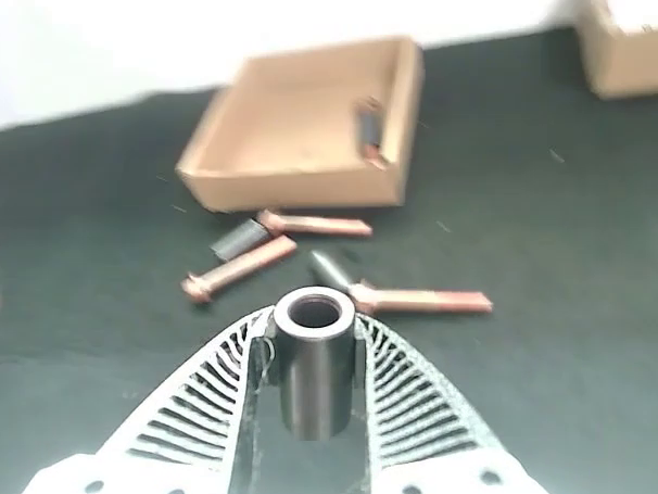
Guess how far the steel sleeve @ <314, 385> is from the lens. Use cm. 12.5 cm
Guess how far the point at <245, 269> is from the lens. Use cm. 32.8 cm
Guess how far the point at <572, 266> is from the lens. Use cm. 27.1 cm
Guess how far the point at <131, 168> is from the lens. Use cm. 45.2 cm
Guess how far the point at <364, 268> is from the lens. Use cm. 31.1 cm
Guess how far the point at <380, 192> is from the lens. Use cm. 32.7 cm
